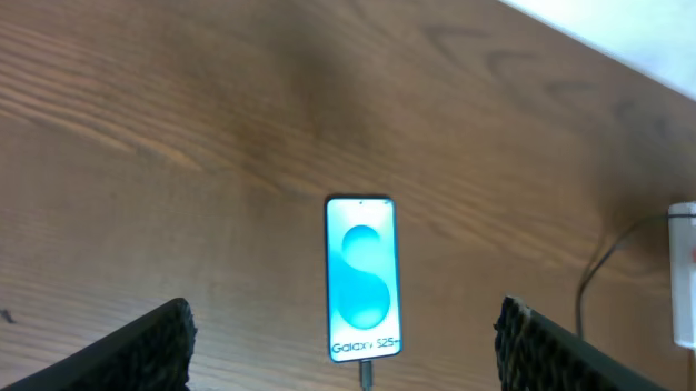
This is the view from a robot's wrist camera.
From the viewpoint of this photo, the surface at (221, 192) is 337 millimeters away.
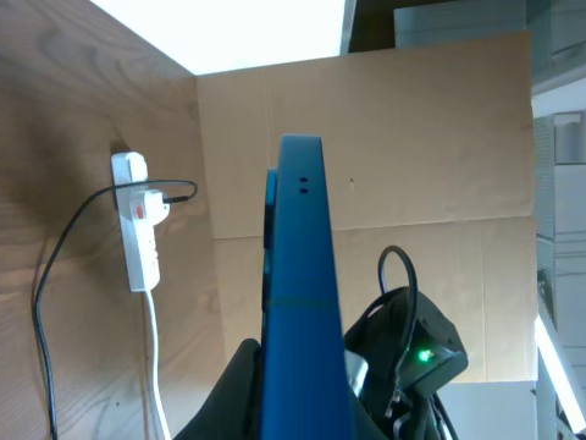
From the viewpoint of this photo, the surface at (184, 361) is 770 millimeters away.
